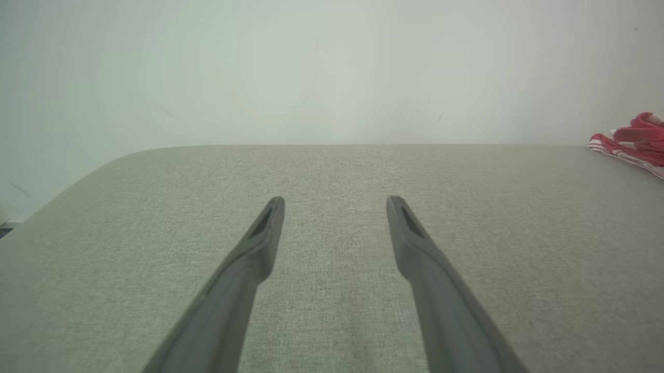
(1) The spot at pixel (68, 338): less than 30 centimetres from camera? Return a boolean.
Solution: true
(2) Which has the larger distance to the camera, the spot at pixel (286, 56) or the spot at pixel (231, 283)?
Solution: The spot at pixel (286, 56).
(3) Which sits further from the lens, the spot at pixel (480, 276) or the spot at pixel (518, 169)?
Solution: That would be the spot at pixel (518, 169).
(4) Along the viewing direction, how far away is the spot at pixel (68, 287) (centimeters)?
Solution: The camera is 18.7 centimetres from the spot at pixel (68, 287).
